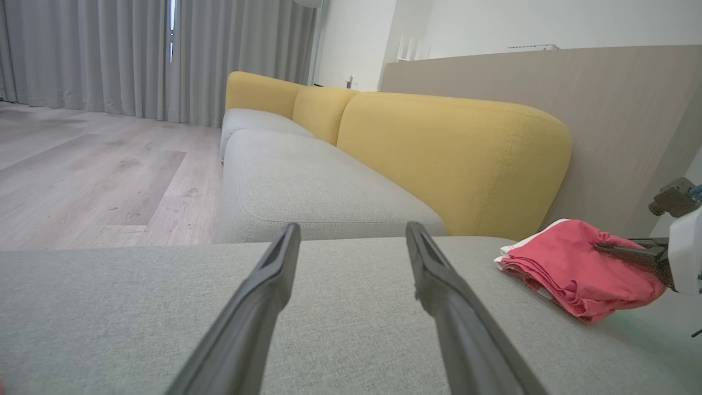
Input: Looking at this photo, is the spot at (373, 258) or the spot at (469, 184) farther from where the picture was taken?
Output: the spot at (469, 184)
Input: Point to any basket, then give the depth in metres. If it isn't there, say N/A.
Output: N/A
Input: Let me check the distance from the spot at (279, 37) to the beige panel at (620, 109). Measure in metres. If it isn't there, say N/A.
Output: ~3.31 m
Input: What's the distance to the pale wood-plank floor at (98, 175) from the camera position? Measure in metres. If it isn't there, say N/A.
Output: ~1.30 m
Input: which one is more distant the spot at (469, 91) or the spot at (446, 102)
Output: the spot at (469, 91)
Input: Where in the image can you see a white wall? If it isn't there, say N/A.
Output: (493, 22)
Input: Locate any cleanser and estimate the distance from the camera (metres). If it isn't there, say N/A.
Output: N/A
